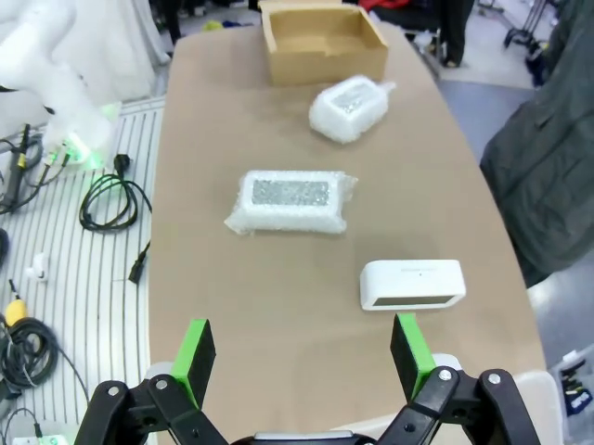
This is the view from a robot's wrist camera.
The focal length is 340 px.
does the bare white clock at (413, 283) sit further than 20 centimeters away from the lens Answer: Yes.
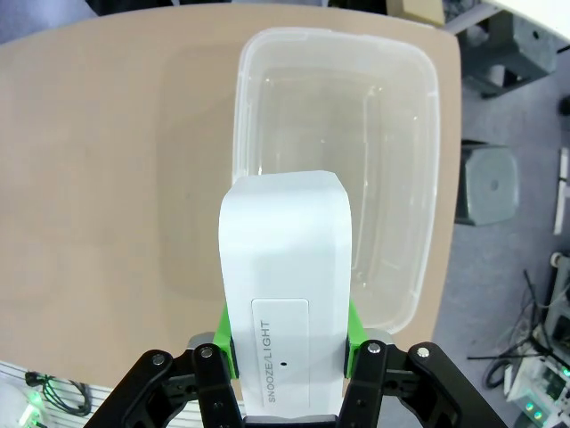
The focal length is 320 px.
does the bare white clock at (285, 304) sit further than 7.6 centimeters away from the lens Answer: Yes.
